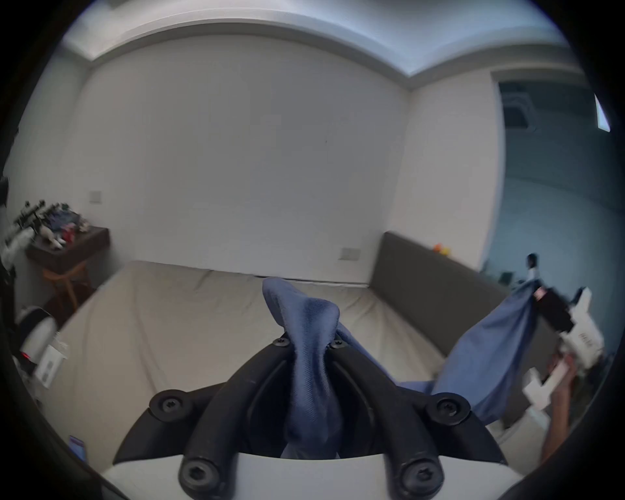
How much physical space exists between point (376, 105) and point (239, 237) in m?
1.432

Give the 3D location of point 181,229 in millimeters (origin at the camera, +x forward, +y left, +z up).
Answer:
(1056, 893, 145)

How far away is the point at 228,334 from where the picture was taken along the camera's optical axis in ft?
2.355

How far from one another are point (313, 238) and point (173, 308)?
0.997 m

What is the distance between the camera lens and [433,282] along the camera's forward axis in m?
0.905

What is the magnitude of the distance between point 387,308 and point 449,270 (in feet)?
1.737

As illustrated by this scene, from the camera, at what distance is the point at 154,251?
103.8cm

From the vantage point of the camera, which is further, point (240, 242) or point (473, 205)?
point (240, 242)

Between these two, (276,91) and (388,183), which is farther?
(388,183)

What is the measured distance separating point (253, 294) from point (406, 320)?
1.000 metres

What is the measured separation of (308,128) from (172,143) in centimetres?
91.4

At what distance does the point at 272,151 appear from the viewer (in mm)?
1055

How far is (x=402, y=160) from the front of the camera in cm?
128.9

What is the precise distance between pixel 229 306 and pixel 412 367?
980 mm

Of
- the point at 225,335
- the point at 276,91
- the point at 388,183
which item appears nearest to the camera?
the point at 225,335

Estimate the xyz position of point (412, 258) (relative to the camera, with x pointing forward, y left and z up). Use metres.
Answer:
(1.097, -0.653, -0.048)

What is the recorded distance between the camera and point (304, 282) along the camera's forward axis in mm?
1366

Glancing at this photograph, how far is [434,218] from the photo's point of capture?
100.8 cm

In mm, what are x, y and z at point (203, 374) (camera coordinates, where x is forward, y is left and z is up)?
(489, 391, -443)

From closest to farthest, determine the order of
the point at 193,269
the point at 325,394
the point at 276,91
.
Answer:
1. the point at 325,394
2. the point at 276,91
3. the point at 193,269

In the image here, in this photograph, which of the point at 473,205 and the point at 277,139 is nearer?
the point at 473,205

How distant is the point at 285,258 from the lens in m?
1.322

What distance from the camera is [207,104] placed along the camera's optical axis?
32.30 inches
